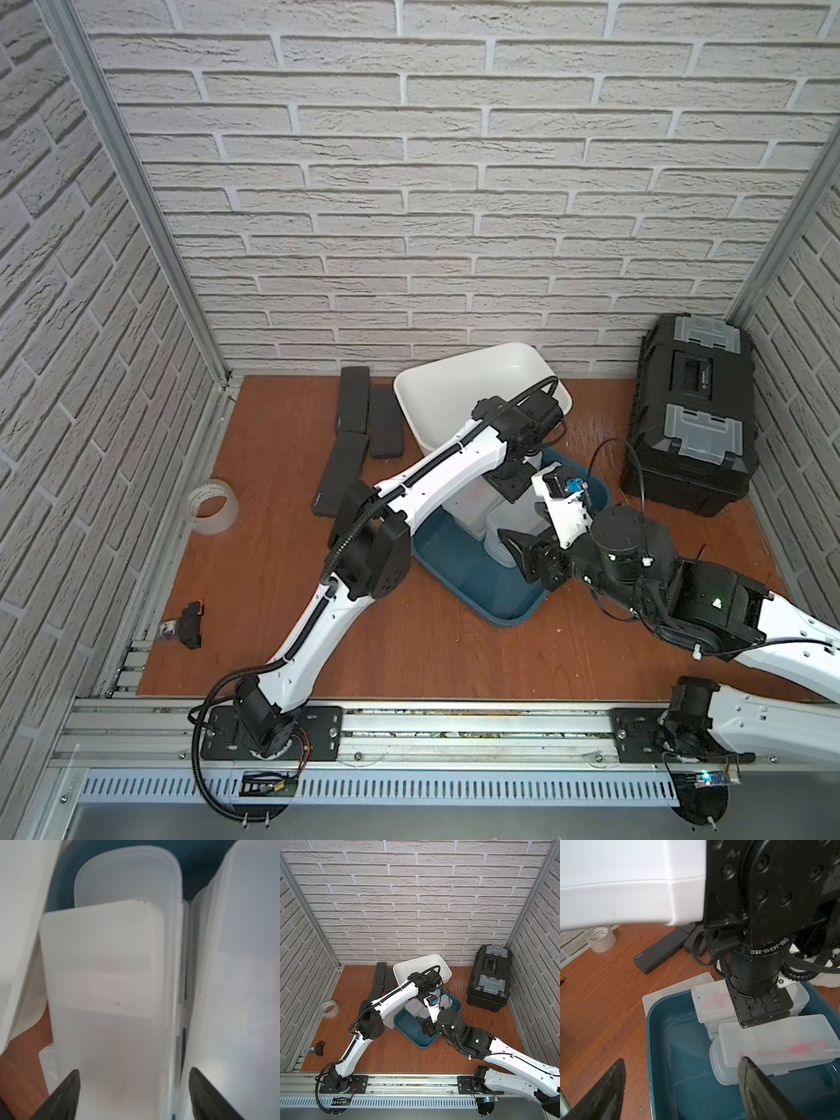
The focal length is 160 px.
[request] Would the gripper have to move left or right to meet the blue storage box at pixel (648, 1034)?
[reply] Left.
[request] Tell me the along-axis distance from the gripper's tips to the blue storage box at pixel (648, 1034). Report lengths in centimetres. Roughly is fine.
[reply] Approx. 16cm.
